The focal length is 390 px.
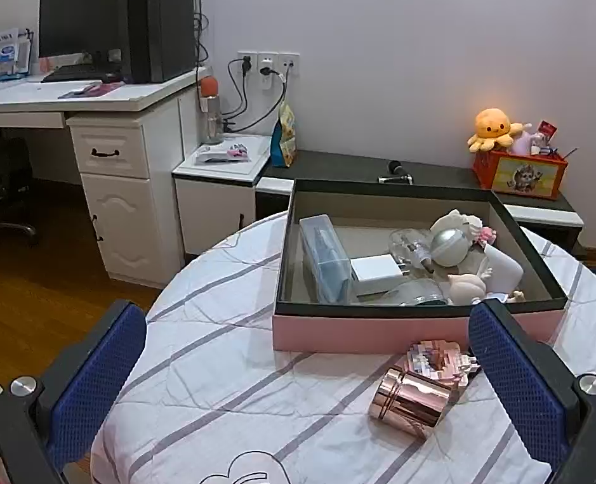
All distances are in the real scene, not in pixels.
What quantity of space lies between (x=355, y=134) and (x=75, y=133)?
103.1 centimetres

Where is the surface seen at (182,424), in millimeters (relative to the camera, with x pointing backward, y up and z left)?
(-270, -143, 88)

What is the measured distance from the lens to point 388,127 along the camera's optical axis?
143.7cm

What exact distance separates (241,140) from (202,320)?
1.20 metres

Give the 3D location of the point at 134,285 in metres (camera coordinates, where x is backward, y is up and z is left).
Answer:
(-1.419, -0.183, 0.630)

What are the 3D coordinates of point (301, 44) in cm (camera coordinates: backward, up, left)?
(-132.3, 73.2, -1.3)

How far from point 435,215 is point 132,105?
0.90m

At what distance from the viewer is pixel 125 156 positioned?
43.58 inches

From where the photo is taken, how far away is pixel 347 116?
4.742 feet

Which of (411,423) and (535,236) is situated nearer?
(411,423)

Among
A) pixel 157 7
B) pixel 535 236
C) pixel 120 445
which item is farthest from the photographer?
pixel 157 7

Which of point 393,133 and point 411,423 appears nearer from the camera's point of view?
point 411,423

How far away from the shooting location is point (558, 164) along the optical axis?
116.6 cm

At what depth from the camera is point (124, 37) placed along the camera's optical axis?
3.533 feet

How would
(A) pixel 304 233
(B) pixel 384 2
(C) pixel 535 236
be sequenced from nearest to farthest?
(A) pixel 304 233 < (C) pixel 535 236 < (B) pixel 384 2

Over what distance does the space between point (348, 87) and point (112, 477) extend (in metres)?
1.42

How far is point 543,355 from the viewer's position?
7.7 cm

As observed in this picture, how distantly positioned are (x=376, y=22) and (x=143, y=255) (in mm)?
1192

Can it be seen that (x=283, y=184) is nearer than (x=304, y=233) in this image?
No

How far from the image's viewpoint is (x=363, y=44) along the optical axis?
1282 millimetres

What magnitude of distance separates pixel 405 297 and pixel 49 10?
1.78m

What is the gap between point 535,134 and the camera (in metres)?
1.20

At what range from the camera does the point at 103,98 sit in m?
1.03
